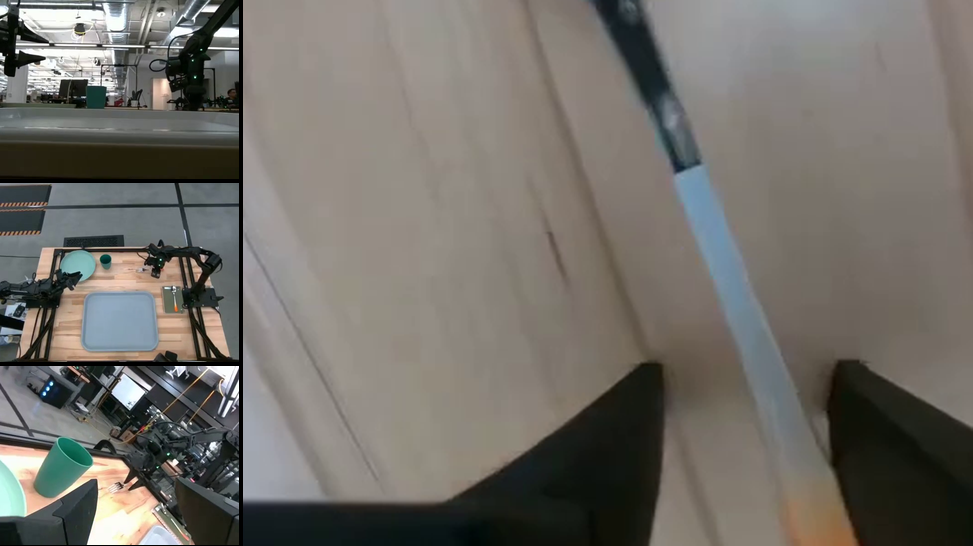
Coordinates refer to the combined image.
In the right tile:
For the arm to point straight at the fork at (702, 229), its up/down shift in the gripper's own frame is three centimetres up.
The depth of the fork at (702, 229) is ten centimetres.
